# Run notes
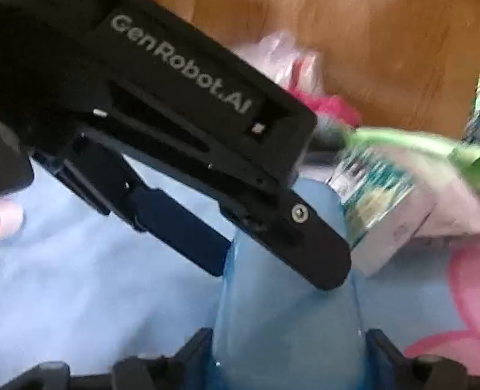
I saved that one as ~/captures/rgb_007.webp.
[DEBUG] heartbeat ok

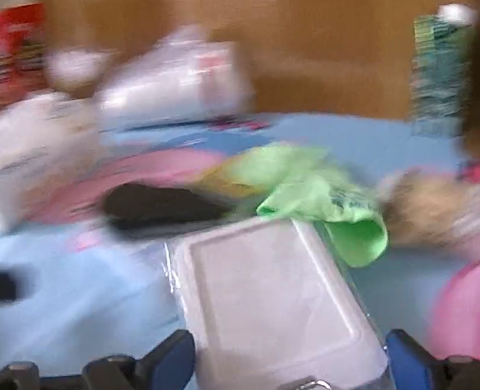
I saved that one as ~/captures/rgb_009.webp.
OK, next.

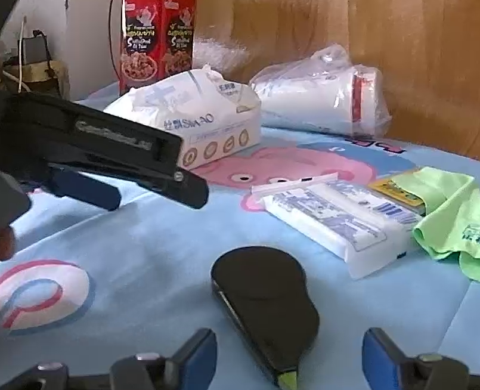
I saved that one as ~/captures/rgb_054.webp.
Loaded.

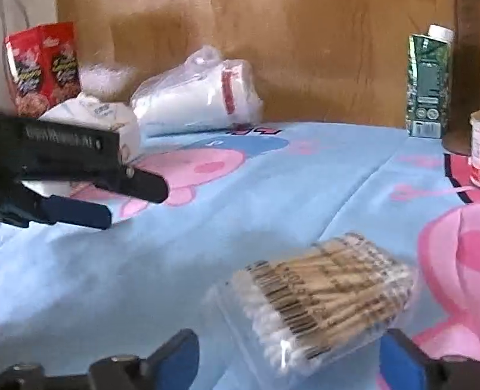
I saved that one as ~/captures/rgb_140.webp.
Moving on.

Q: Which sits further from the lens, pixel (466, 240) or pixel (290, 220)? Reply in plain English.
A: Pixel (290, 220), it's more distant.
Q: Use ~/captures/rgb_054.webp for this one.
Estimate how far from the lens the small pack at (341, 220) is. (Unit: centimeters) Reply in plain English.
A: The small pack at (341, 220) sits about 27.4 centimeters away.
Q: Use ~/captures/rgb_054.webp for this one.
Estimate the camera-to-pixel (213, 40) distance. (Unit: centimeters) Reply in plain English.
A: Roughly 75.5 centimeters from the viewpoint.
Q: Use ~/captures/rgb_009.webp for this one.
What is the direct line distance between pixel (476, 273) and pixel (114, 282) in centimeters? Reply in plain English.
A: About 19.9 centimeters apart.
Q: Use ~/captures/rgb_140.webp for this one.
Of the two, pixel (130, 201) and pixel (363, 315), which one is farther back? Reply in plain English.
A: The farther one is pixel (130, 201).
